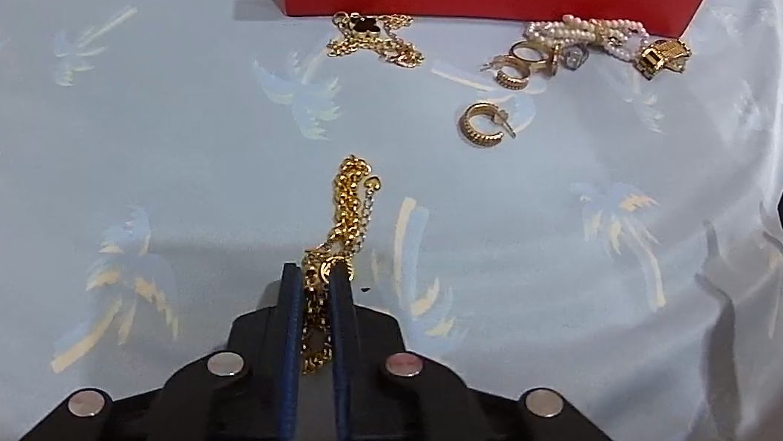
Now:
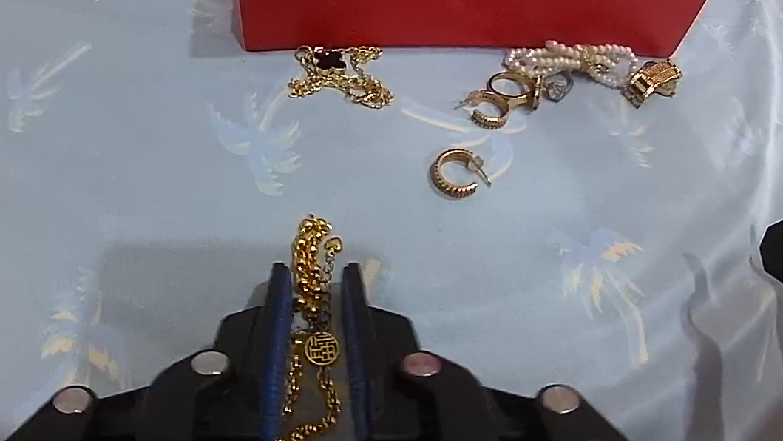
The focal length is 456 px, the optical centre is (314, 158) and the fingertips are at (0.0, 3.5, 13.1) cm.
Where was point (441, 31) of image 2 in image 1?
[466, 2]
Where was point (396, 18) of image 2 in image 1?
out of view
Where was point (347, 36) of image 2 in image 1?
[381, 5]
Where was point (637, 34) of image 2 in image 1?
[649, 15]
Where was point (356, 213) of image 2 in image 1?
[393, 155]
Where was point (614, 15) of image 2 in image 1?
out of view
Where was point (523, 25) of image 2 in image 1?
[542, 1]
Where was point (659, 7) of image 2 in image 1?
out of view
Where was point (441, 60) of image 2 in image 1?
[467, 29]
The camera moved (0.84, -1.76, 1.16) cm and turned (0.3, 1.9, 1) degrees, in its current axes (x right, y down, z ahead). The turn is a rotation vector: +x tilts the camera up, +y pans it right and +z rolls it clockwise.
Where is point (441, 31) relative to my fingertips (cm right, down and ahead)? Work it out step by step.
In image 1: (466, 2)
Lens distortion: too large to triangulate
Depth ≈ 18.4 cm
Right of the camera ≈ 5.4 cm
Down from the camera ≈ -5.4 cm
Offset = (right, down, depth) - fingertips = (5.4, -5.4, 18.4) - (0.0, 3.5, 13.1) = (5.4, -8.9, 5.3) cm
Would the fingertips close on that exact spot? no
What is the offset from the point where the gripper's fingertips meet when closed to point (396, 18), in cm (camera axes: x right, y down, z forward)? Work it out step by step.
In image 1: out of view, so can't triangulate
Depth ≈ 17.6 cm
Right of the camera ≈ 3.3 cm
Down from the camera ≈ -5.7 cm
Offset = (right, down, depth) - fingertips = (3.3, -5.7, 17.6) - (0.0, 3.5, 13.1) = (3.3, -9.2, 4.5) cm
Would the fingertips close on that exact spot? no
